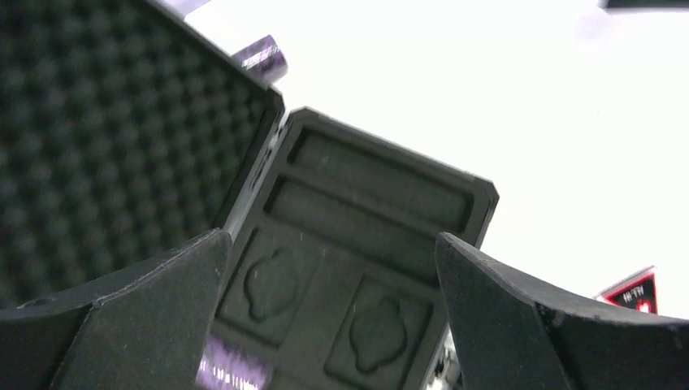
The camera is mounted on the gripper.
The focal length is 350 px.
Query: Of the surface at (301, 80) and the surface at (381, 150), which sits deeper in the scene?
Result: The surface at (301, 80)
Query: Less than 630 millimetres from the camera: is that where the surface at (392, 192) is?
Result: Yes
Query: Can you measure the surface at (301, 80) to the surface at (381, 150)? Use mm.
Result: 141 millimetres
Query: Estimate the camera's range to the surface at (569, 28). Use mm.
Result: 392 millimetres
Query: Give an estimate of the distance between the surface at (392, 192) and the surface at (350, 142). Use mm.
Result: 60 millimetres
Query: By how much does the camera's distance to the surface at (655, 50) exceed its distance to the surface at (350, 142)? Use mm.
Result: 55 millimetres
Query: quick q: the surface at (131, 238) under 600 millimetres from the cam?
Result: Yes
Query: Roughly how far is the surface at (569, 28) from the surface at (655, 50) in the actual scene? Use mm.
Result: 92 millimetres
